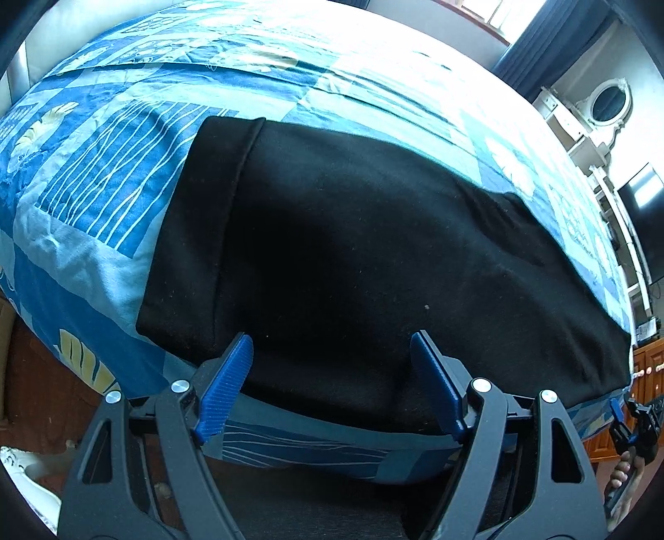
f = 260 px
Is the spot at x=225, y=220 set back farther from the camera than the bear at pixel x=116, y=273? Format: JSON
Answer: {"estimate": null}
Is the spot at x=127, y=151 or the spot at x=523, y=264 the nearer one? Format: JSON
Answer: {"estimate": "spot at x=127, y=151"}
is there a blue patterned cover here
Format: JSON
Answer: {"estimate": true}
